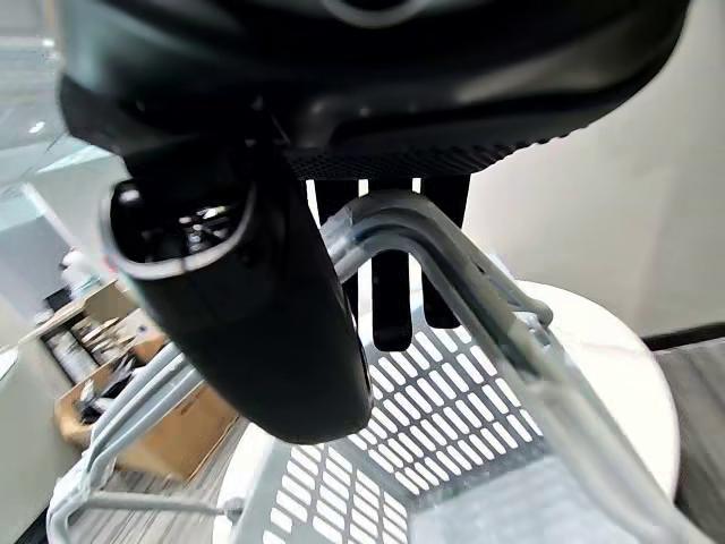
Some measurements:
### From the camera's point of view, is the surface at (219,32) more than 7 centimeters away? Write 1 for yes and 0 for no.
0

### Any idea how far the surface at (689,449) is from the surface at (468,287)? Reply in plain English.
The actual distance between the surface at (689,449) and the surface at (468,287) is close to 93.3 centimeters.

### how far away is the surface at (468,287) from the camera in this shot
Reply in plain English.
The surface at (468,287) sits 9.2 centimeters from the camera.

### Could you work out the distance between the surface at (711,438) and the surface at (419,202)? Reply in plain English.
As the crow flies, the surface at (711,438) to the surface at (419,202) is 98.2 centimeters.

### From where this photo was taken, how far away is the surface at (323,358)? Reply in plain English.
The distance from the camera to the surface at (323,358) is 6.8 centimeters.

